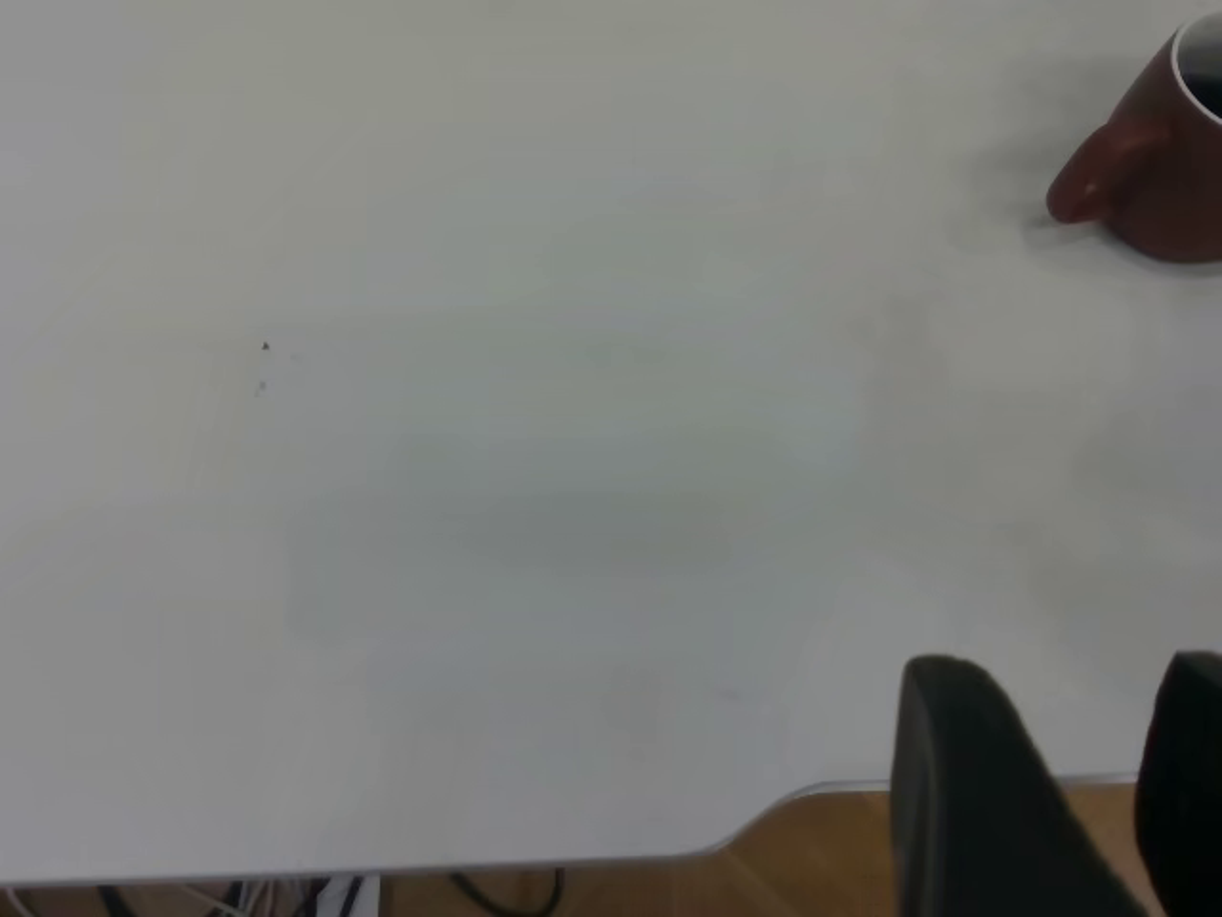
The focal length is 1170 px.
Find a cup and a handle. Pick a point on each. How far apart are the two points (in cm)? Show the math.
Cup: at (1142, 176), depth ≈ 53.8 cm
Handle: at (1114, 153), depth ≈ 52.2 cm
Offset across the image ≈ 2.1 cm
Depth offset = 53.8 − 52.2 = 1.6 cm
Straight-line distance = √(offset across the image² + depth offset²) = √(2.1² + 1.6²) = 2.6 cm
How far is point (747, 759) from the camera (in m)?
0.472
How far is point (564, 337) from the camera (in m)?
0.556
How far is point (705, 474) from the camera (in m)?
0.526
